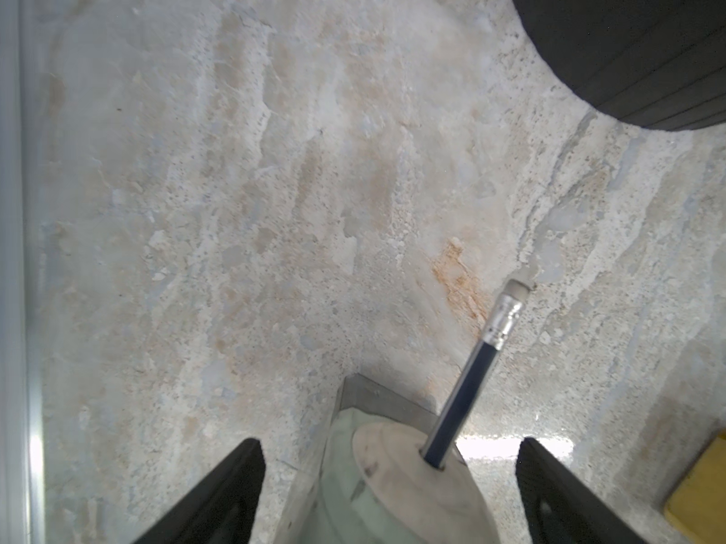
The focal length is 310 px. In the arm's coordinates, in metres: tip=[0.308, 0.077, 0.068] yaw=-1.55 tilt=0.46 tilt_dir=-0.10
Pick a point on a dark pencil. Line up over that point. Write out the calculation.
Dark pencil: pixel (470, 377)
Spot straight below the gripper: (384, 382)
Gap right in the picture ≈ 0.021 m
Gap up in the picture ≈ 0.024 m
Picture right, in the arm's axes = (cos(yaw), sin(yaw)) = (cos(-1.55), sin(-1.55)) = (0.021, -1.000)
Picture up, in the arm's axes = (-sin(yaw), cos(yaw)) = (1.000, 0.021)
Move = gap right × picture right + gap up × picture up = 0.021 × (0.021, -1.000) + 0.024 × (1.000, 0.021) = (0.024, -0.020) m
New position = tip + move = (0.308, 0.077) + (0.024, -0.020) = (0.332, 0.057) m
Length of the move = √(0.024² + (-0.020)²) = 0.031 m
Lined up to begin with (within 0.02 m)? 0.031 ≥ 0.02, so no
